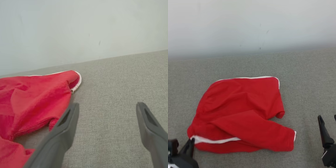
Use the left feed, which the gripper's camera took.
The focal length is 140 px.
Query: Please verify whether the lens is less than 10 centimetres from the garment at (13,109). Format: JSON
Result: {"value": false}
